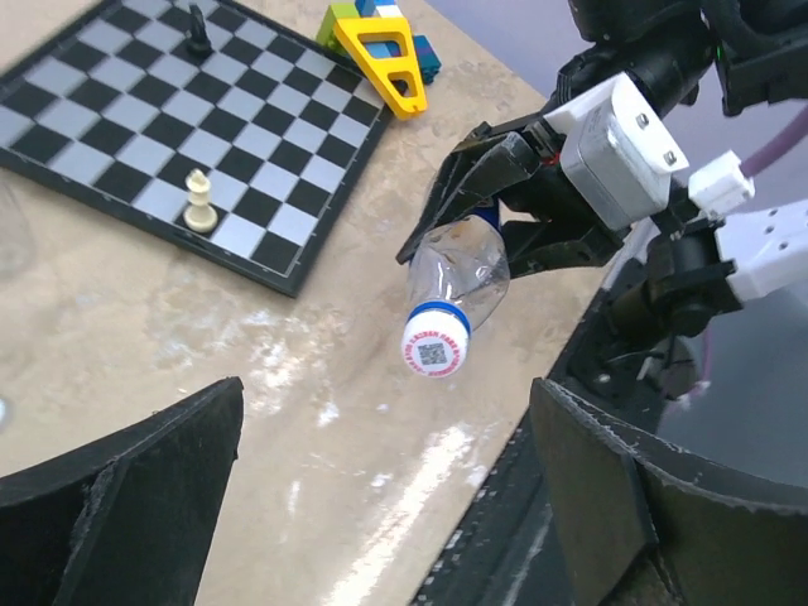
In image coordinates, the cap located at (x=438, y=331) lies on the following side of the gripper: right.
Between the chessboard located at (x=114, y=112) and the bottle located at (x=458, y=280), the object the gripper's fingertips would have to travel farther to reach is the chessboard.
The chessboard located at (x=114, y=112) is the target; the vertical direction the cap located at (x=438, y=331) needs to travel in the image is up.
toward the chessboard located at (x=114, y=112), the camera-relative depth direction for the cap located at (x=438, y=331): farther
